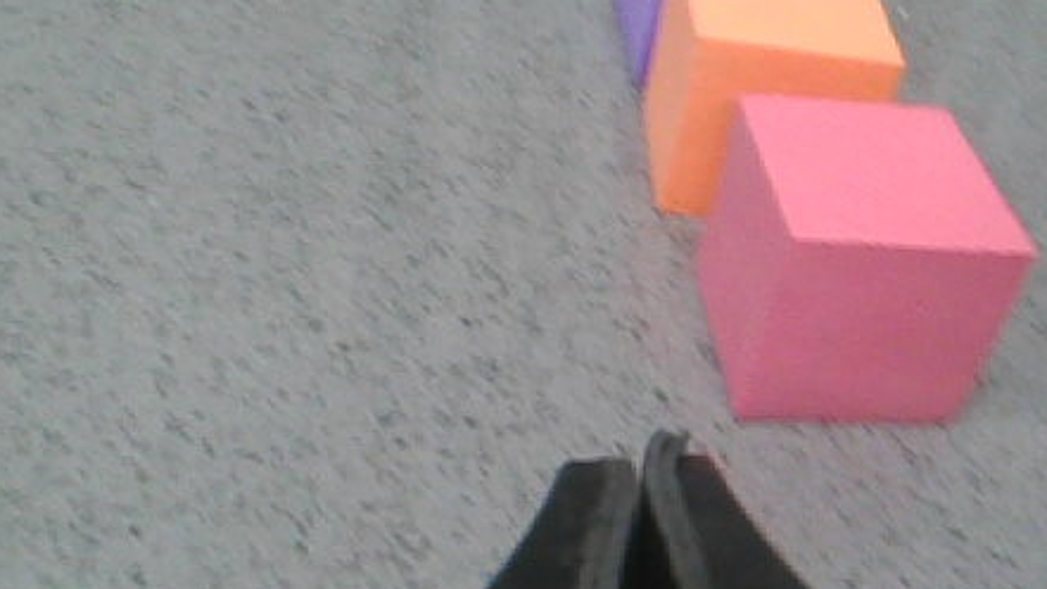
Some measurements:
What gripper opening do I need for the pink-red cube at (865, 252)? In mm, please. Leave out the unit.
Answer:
88
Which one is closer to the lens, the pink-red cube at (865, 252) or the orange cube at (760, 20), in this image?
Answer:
pink-red cube
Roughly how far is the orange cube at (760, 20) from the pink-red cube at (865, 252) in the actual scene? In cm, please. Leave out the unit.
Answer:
9.4
